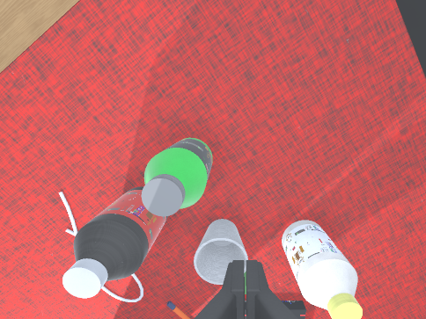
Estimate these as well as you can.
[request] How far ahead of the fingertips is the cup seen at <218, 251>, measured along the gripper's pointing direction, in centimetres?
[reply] About 21.2 centimetres.
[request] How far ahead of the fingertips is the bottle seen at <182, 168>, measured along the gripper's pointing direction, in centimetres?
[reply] About 9.8 centimetres.
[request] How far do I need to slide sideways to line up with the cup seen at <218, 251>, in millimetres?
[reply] Left 36 millimetres.
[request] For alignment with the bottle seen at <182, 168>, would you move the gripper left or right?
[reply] Left.
